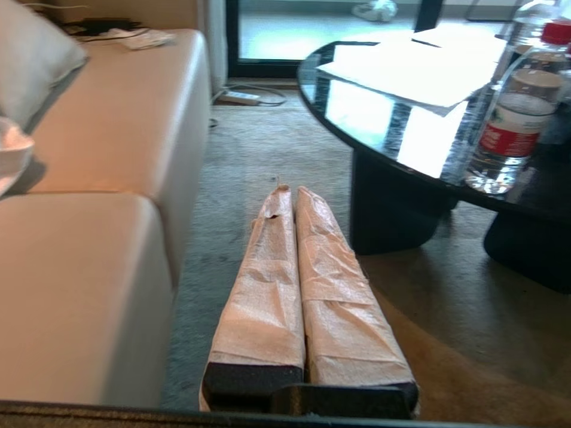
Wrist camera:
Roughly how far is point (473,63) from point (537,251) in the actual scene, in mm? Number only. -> 471
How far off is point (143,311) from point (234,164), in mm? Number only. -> 933
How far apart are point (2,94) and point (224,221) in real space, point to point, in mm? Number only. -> 638
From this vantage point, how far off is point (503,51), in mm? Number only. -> 794
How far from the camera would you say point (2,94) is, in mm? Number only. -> 541
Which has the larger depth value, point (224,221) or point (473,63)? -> point (224,221)
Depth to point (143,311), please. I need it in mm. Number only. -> 445
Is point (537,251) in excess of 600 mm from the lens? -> Yes
